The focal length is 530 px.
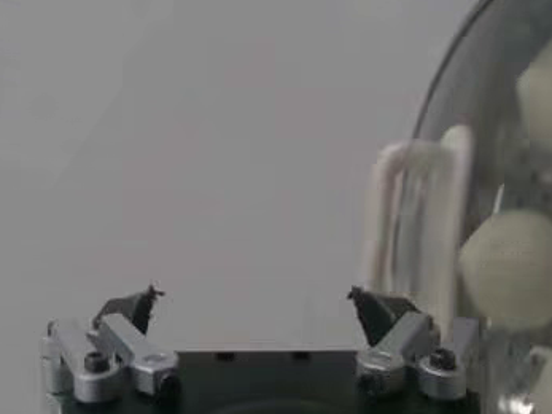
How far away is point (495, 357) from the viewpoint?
36.8 cm

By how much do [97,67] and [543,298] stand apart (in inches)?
18.22

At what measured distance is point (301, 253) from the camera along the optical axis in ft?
1.85

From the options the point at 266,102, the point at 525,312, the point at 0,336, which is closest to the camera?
the point at 525,312

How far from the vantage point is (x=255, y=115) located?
0.57 metres

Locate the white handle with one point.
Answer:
[379,222]

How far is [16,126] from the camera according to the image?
52.5 cm

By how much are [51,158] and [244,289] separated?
243 millimetres

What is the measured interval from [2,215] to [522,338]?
1.538ft

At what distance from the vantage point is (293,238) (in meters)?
0.56

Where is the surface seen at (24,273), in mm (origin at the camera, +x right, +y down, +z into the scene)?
(-253, 67, 508)

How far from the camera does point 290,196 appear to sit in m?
0.57

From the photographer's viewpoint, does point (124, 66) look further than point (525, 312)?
Yes

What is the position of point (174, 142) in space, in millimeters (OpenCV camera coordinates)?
(-111, -69, 555)

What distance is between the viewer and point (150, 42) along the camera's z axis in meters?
0.56

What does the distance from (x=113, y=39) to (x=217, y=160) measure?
177 millimetres

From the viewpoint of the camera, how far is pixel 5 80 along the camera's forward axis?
0.53 metres

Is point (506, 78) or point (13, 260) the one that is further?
point (13, 260)
